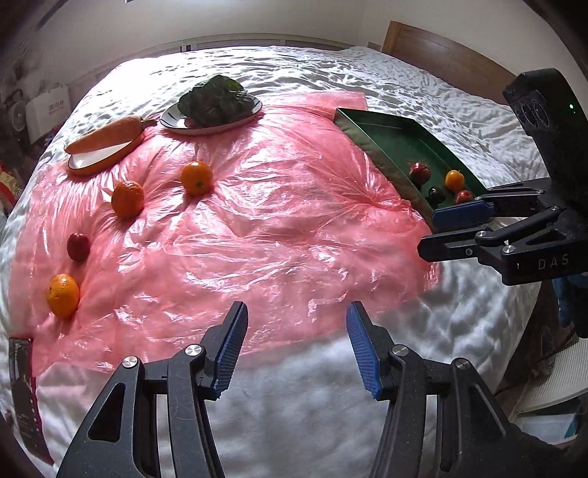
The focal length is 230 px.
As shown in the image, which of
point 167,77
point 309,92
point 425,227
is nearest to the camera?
point 425,227

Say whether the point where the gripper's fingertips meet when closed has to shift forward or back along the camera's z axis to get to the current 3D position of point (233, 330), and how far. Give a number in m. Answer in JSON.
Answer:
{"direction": "back", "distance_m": 0.038}

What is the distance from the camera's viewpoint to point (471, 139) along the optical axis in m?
0.558

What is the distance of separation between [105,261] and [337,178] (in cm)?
28.0

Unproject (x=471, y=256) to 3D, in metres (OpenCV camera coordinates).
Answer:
(0.104, 0.005, 0.103)

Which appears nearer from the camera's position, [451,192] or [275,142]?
[275,142]

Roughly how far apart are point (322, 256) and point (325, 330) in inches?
2.55

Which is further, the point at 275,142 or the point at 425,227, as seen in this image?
the point at 275,142

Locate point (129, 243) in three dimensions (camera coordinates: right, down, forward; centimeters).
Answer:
(-16.5, -0.5, 18.1)

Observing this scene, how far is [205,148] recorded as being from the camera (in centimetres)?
27.9

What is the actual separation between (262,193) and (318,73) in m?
0.616

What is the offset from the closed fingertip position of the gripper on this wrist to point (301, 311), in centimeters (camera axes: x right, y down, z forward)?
(0.5, 1.2, 3.1)

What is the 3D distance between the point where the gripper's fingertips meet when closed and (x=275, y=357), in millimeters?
41

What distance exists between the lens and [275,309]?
160 mm

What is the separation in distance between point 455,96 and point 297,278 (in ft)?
4.160

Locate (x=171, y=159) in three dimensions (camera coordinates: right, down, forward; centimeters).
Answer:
(-16.9, -12.1, 25.9)

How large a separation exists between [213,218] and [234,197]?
1.48 inches

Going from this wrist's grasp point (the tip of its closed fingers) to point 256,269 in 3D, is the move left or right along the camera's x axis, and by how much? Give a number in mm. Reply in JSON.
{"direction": "left", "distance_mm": 31}

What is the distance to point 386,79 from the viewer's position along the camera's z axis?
2.701 feet

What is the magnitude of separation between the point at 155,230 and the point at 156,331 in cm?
10.8

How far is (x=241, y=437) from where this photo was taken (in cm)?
10.5

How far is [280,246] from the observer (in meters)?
0.196

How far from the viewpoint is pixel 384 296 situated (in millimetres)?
178

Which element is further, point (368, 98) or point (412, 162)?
point (368, 98)

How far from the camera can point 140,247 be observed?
17.9 cm

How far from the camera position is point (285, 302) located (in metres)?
0.165

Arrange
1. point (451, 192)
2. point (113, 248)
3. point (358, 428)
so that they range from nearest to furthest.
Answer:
1. point (358, 428)
2. point (113, 248)
3. point (451, 192)
